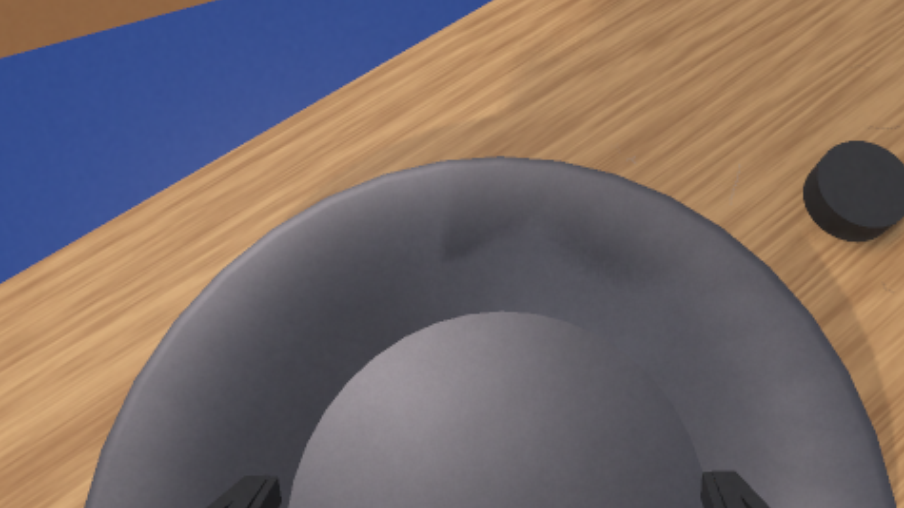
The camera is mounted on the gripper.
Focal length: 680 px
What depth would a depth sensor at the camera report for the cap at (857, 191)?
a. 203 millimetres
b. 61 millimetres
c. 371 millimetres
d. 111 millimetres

a. 203 millimetres

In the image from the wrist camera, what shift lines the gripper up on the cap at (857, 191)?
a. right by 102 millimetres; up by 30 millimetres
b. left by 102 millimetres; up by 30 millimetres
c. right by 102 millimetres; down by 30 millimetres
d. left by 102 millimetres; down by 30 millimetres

a. right by 102 millimetres; up by 30 millimetres

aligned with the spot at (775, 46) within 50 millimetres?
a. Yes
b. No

b. No

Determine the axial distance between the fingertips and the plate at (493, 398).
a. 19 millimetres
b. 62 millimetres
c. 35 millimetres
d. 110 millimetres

b. 62 millimetres

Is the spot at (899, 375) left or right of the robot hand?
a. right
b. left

a. right

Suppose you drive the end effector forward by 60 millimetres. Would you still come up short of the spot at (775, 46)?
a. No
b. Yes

b. Yes

